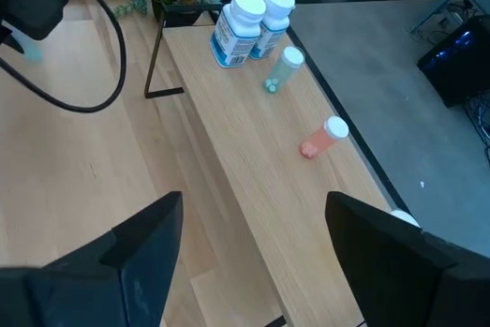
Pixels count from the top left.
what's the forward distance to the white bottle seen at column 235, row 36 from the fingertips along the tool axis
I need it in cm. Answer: ~27.7 cm
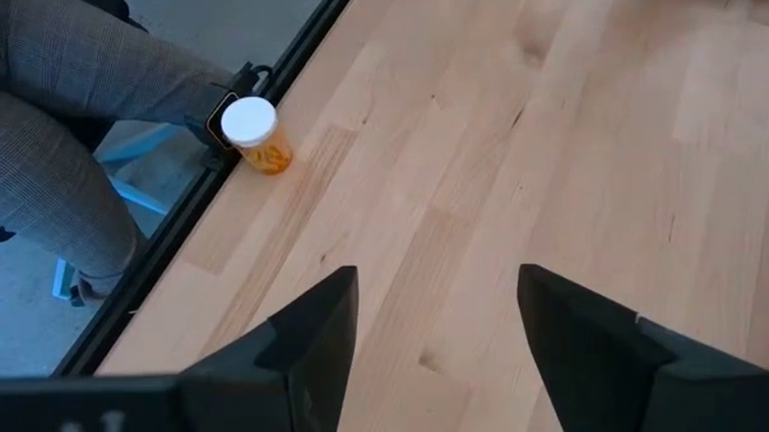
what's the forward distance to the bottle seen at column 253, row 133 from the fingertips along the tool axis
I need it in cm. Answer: ~24.6 cm
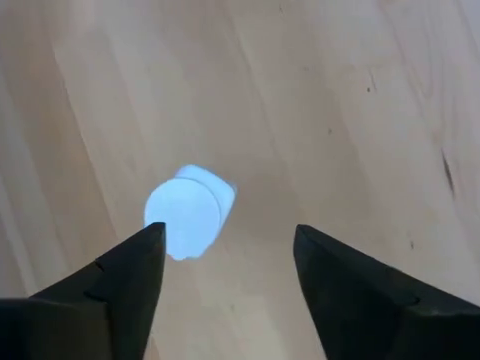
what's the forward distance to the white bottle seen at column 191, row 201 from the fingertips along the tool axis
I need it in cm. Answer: ~5.1 cm
